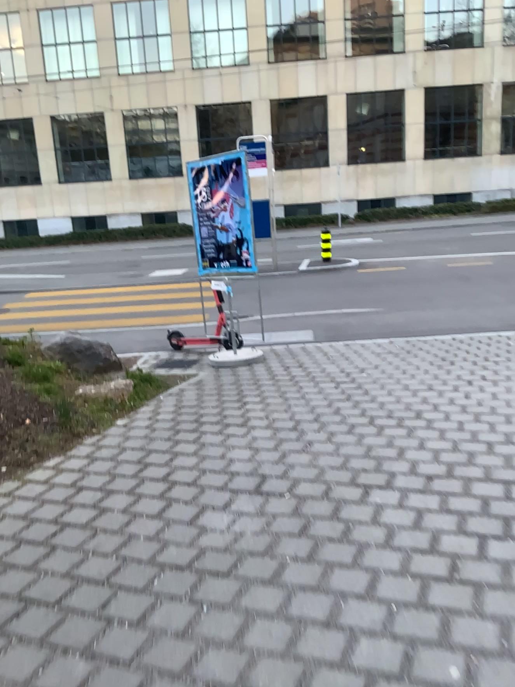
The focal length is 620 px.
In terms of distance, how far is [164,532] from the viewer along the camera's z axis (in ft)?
10.1

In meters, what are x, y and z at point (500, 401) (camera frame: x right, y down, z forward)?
(1.82, 0.44, 4.68)

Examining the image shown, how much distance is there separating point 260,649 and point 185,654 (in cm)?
27

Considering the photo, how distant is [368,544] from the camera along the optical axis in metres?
2.82

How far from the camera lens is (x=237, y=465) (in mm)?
3867

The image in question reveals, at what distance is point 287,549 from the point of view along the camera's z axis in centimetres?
283

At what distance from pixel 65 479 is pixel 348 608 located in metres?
2.06

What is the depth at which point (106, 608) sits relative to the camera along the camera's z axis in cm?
248

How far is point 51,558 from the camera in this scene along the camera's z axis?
9.45ft

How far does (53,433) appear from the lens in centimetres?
444

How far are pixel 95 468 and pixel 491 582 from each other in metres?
2.43

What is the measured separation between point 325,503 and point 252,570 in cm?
71

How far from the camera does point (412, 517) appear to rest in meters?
3.04

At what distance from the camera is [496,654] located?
2.08 metres

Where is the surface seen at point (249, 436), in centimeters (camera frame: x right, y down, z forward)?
(-6, 65, 437)

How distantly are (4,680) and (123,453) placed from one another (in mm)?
2095

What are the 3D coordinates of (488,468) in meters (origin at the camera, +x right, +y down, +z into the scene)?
(1.31, 0.71, 3.53)

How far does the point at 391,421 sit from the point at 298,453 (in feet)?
2.75
